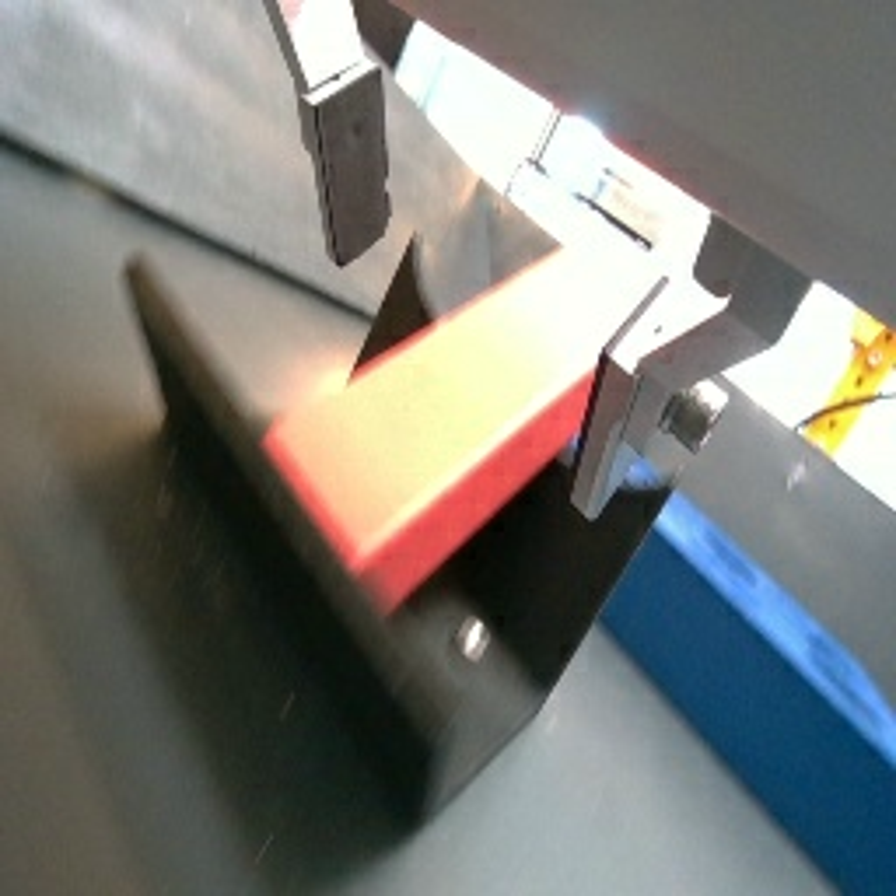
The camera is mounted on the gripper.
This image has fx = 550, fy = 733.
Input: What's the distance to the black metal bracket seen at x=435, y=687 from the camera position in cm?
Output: Roughly 9.1cm from the viewpoint.
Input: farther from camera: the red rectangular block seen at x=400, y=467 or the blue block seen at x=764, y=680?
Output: It would be the blue block.
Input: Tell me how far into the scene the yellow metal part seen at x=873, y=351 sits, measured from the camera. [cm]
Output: The yellow metal part seen at x=873, y=351 sits about 54.1cm away.
